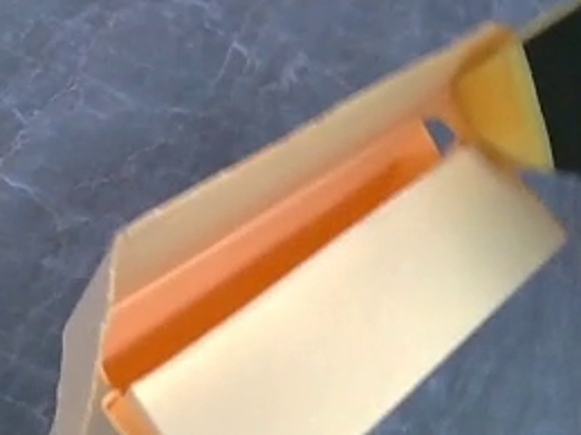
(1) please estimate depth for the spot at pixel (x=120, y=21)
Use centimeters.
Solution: 43.3
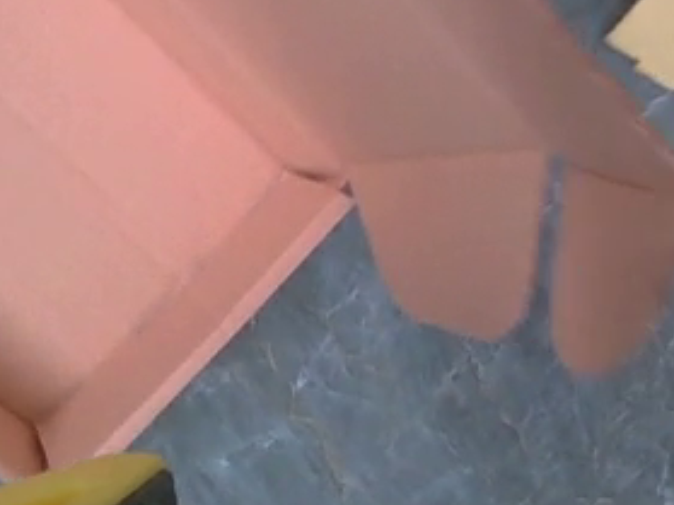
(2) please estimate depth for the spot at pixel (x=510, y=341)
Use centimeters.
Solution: 31.6
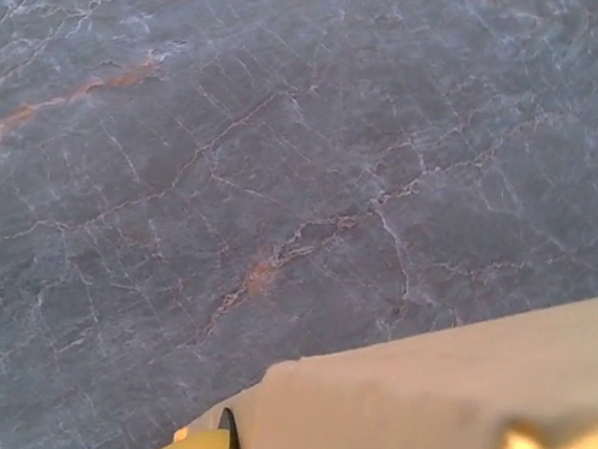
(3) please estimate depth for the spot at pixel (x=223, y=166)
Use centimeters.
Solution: 22.8
